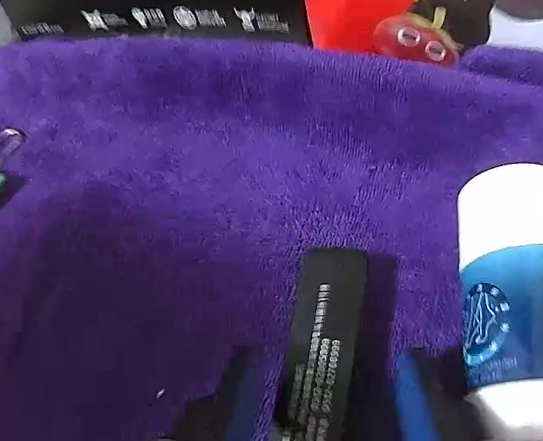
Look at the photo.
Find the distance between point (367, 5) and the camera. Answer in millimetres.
158 mm
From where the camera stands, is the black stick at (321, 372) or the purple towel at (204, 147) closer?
the black stick
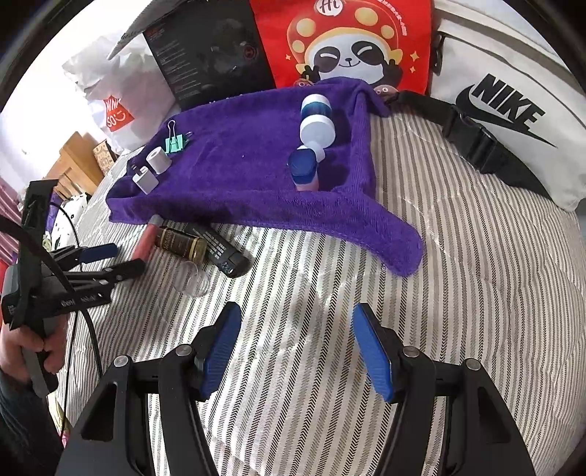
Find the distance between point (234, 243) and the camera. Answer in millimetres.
188 mm
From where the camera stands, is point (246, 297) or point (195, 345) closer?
point (195, 345)
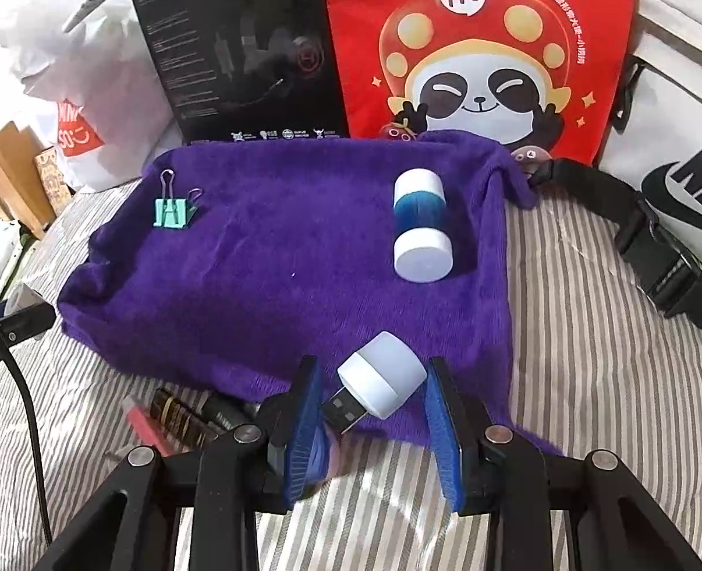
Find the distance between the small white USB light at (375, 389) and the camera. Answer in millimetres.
106 mm
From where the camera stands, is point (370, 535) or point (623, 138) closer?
point (370, 535)
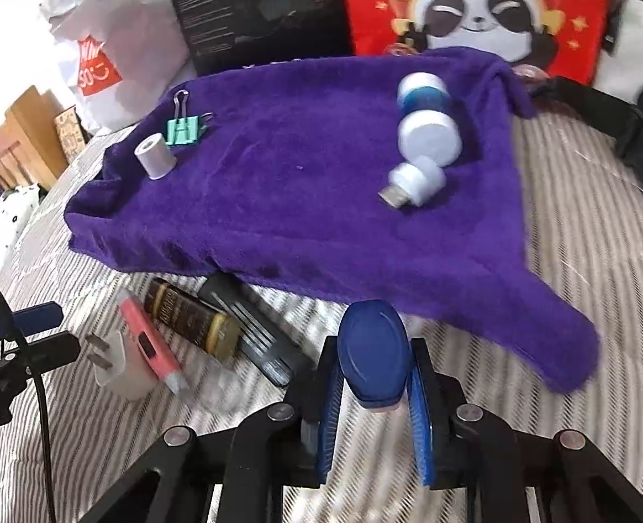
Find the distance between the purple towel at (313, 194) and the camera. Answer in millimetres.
211 mm
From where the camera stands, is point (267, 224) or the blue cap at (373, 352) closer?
the blue cap at (373, 352)
